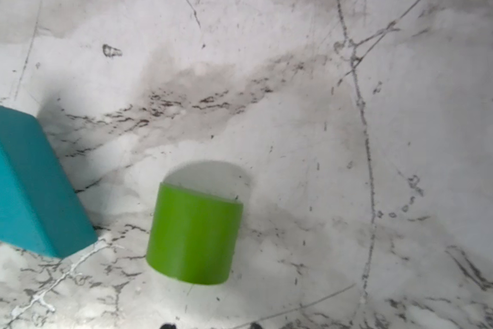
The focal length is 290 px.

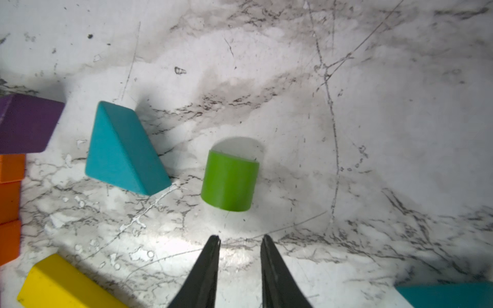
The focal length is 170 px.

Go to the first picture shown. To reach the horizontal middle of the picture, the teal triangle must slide right.
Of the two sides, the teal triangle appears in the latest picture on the left.
